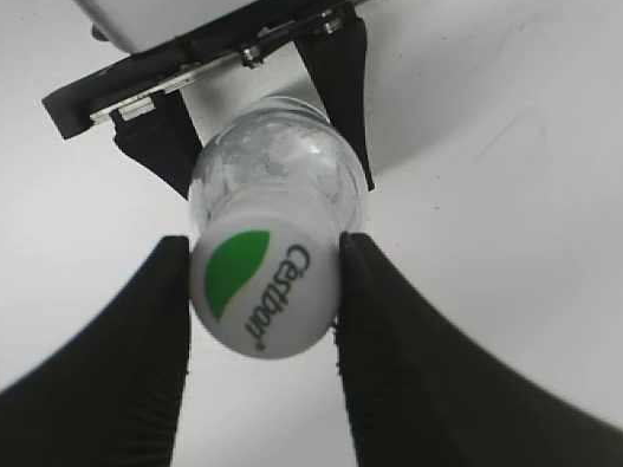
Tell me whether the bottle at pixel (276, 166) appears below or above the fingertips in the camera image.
In the camera image, the bottle at pixel (276, 166) is above the fingertips.
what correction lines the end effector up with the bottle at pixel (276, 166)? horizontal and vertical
Roughly 0.3cm to the right and 0.9cm up.
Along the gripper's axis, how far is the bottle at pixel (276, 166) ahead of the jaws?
3.8cm along the approach axis.
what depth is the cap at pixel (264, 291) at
About 10.6cm from the camera.
